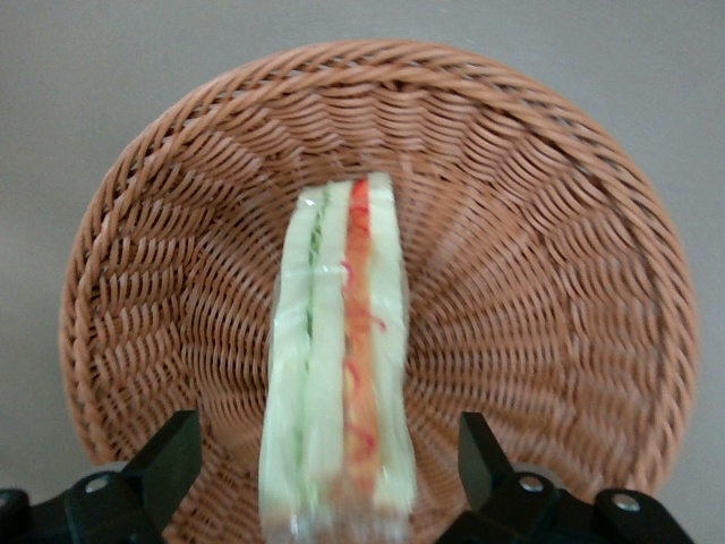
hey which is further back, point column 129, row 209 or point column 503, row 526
Point column 129, row 209.
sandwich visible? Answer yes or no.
Yes.
